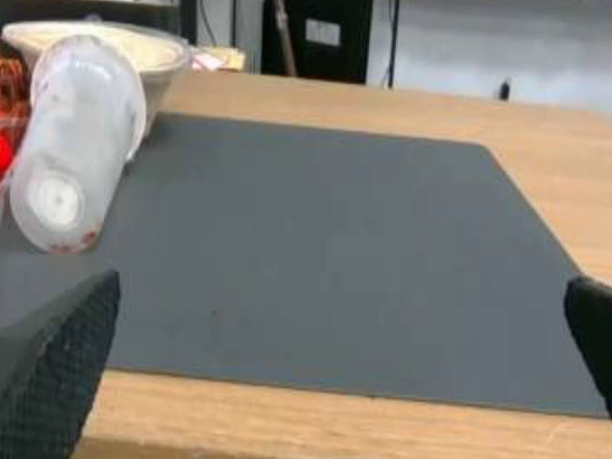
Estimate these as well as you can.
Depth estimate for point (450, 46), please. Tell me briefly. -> Approximately 2.88 m.
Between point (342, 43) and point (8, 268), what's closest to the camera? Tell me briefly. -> It looks like point (8, 268) is nearer.
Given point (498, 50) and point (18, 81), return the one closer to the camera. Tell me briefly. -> Point (18, 81), by the look of it.
